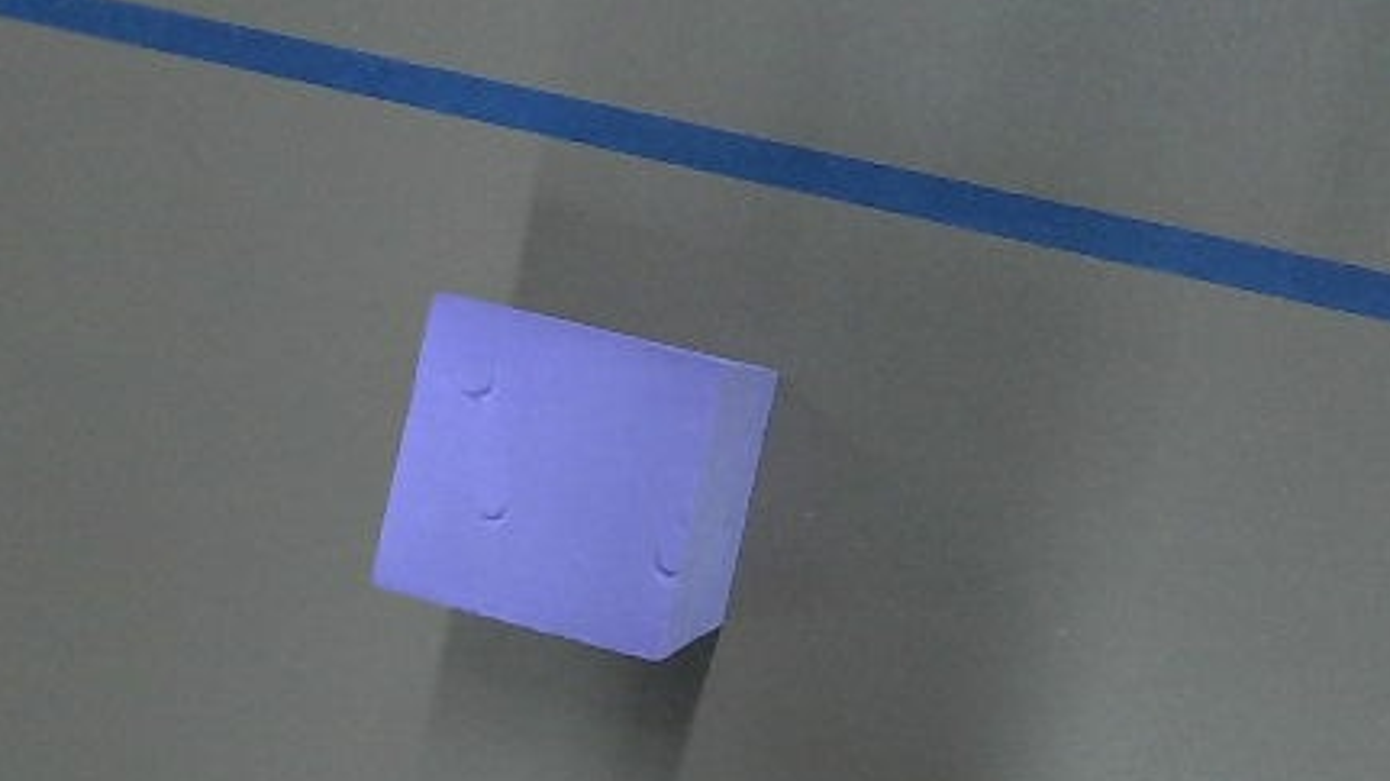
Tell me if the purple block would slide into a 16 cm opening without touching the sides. Yes.
